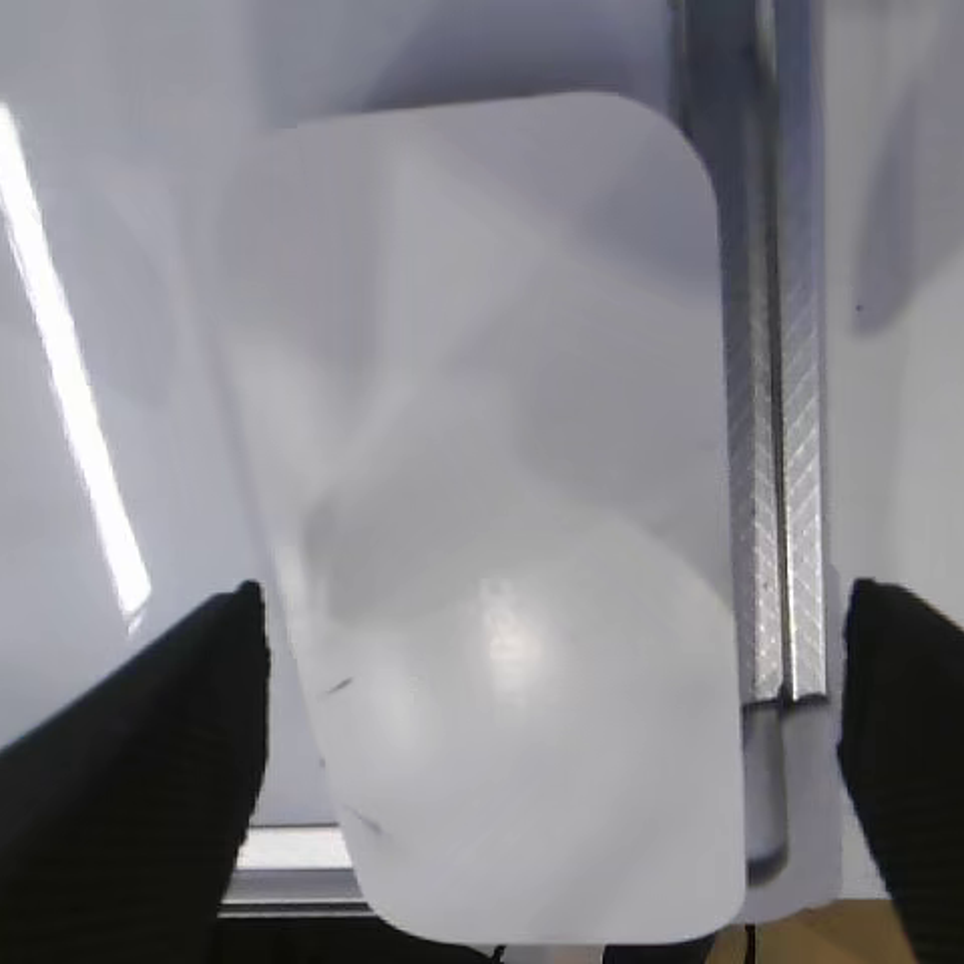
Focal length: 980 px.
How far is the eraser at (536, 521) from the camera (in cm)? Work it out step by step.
Actual size ≈ 6.1 cm
Opposite edges: (270, 535), (726, 512)
Size in the image = √((726 − 270)² + (535 − 512)²) = 457 px
Distance = focal length × actual size ÷ size in the image = 980 × 6.1 ÷ 457 = 13.1 cm
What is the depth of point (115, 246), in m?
0.155
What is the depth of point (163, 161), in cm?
14.9
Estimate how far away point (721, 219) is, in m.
0.144
